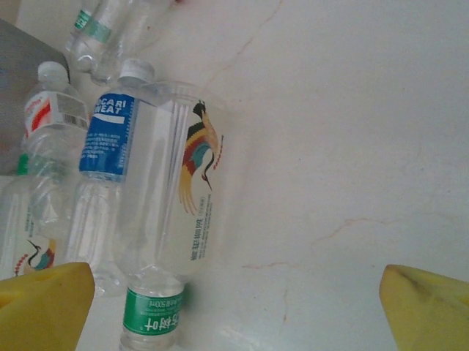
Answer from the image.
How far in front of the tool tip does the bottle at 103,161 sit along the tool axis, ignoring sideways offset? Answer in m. Approximately 0.140 m.
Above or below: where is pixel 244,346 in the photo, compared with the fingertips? In the photo, pixel 244,346 is below the fingertips.
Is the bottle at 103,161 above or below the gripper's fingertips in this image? In the image, the bottle at 103,161 is above the gripper's fingertips.
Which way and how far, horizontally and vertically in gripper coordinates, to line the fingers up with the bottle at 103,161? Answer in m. The in-plane displacement from the gripper axis to the bottle at 103,161 amounts to 0.106 m to the left and 0.021 m down.
